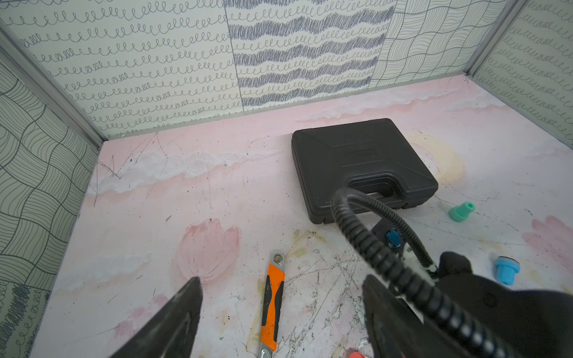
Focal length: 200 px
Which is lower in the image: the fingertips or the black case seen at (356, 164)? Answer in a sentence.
The fingertips are lower in the image.
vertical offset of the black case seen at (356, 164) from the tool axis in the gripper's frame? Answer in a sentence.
The gripper's vertical error to the black case seen at (356, 164), expressed in its own frame, is 67 mm down.
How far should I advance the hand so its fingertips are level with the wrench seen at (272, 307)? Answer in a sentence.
In the pointing direction, the distance still to close between the jaws and the wrench seen at (272, 307) is 117 mm.
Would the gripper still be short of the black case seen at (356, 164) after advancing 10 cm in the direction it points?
Yes.
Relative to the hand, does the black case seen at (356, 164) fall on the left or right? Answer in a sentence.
Compared with the jaws, the black case seen at (356, 164) is off to the right.
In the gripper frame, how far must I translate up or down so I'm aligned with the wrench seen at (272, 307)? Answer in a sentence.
The TCP, moving up or down in gripper coordinates to center on the wrench seen at (272, 307), needs to go 206 mm down.
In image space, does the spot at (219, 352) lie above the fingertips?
No.
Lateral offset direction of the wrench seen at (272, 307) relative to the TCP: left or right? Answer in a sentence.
Compared with the jaws, the wrench seen at (272, 307) is off to the left.
